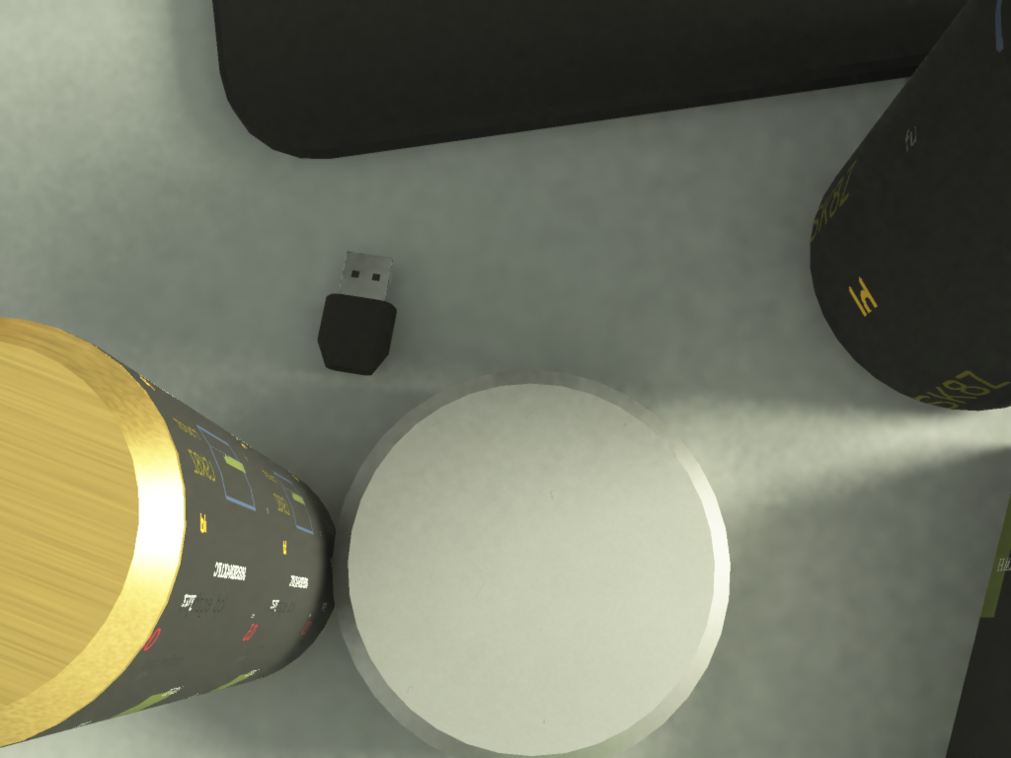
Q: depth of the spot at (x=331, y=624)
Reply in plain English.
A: Estimated at 25.2 centimeters.
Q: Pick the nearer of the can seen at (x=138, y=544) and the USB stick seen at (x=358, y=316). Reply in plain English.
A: The can.
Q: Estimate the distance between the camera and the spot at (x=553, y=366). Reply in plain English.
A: About 26.6 centimeters from the camera.
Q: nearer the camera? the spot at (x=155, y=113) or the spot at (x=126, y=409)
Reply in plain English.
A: the spot at (x=126, y=409)
